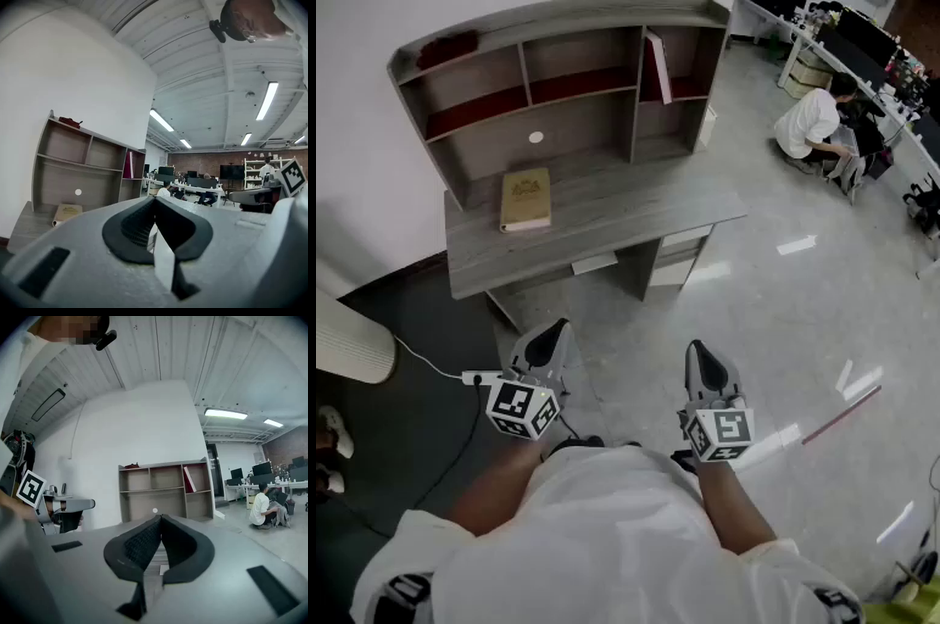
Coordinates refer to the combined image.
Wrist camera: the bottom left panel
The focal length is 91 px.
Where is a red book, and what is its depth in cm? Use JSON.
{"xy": [189, 478], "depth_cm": 77.6}
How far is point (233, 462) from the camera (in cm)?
362.4
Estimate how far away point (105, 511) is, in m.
0.94
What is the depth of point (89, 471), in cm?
103.3
